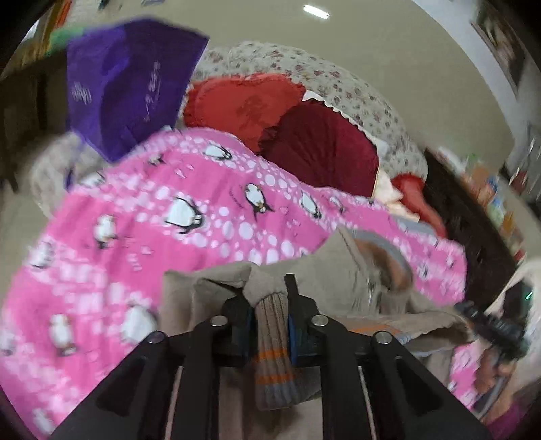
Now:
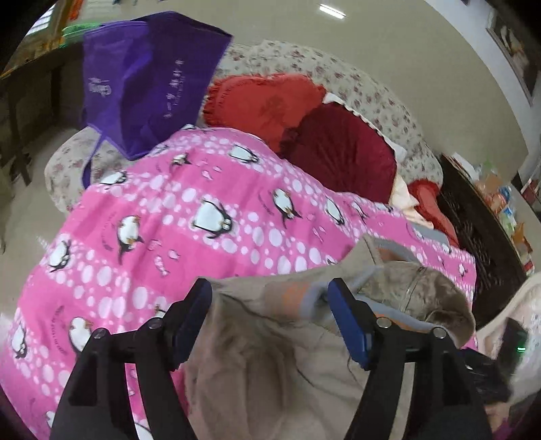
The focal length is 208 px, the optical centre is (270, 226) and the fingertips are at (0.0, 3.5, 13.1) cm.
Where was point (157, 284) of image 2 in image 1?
[132, 279]
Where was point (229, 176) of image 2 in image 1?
[201, 173]
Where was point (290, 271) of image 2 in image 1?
[262, 263]
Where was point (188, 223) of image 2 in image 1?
[160, 220]
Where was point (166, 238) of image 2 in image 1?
[139, 234]
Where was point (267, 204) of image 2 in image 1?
[238, 199]
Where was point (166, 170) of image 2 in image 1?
[142, 170]
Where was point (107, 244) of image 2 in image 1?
[86, 243]
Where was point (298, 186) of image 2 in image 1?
[271, 181]
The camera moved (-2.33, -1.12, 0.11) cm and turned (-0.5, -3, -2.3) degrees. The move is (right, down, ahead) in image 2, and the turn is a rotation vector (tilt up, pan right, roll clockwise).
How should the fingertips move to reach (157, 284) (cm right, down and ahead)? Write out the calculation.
In image 1: (132, 279)
Lens distortion: too large to triangulate
Depth by eye ≈ 19.2 cm
Right of the camera ≈ -12.0 cm
Down from the camera ≈ 6.1 cm
Offset = (right, down, depth) − fingertips = (-12.0, 6.1, 19.2) − (0.0, 3.5, 13.1) = (-12.0, 2.6, 6.1) cm
Between the fingers? no
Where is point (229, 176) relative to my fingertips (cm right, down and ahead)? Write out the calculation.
In image 1: (201, 173)
Lens distortion: too large to triangulate
Depth by eye ≈ 29.0 cm
Right of the camera ≈ -6.0 cm
Down from the camera ≈ -7.3 cm
Offset = (right, down, depth) − fingertips = (-6.0, -7.3, 29.0) − (0.0, 3.5, 13.1) = (-6.0, -10.8, 15.9) cm
Between the fingers? no
